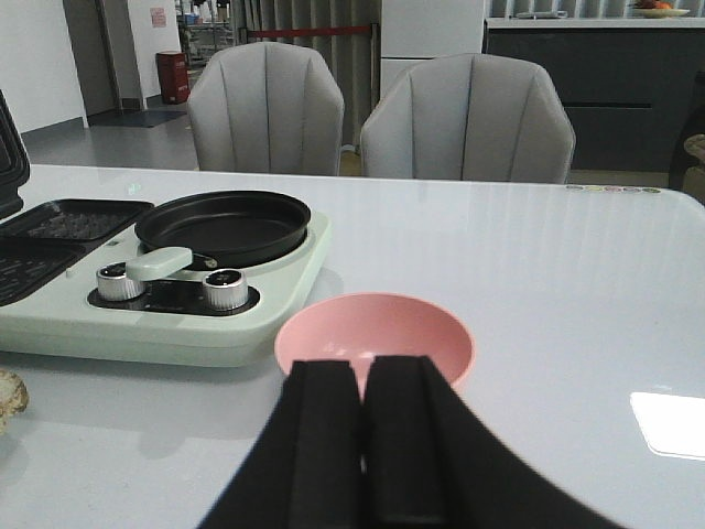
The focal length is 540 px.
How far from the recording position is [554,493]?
2.83 inches

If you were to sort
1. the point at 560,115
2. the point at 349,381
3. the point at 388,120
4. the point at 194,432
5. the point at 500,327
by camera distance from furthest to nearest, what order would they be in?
the point at 388,120, the point at 560,115, the point at 500,327, the point at 194,432, the point at 349,381

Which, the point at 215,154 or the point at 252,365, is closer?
the point at 252,365

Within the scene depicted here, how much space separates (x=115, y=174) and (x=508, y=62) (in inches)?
35.81

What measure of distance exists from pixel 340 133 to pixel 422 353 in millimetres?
1401

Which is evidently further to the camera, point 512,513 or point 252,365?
point 252,365

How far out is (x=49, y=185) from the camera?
89.4 centimetres

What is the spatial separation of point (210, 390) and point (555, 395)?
25.5 centimetres

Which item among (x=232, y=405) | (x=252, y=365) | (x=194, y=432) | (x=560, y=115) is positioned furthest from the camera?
(x=560, y=115)

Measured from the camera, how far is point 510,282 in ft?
1.847

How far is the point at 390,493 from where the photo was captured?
0.259 ft

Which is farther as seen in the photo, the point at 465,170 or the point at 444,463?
the point at 465,170

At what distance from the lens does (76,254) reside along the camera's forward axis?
49.6 cm

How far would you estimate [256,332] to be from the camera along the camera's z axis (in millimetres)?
384

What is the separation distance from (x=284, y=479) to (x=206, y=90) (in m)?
1.759

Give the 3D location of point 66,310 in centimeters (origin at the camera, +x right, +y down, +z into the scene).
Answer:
(-21.0, 4.3, 40.6)

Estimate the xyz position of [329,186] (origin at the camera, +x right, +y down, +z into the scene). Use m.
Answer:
(-0.031, -0.105, 0.870)

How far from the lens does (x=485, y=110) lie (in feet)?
4.247

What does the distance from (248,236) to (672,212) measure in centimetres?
58.3

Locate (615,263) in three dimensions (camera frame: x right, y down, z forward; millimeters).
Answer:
(293, 13, 602)

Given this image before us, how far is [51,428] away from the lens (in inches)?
14.75

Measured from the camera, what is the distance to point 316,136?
1.750 metres

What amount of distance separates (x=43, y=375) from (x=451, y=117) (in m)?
1.103
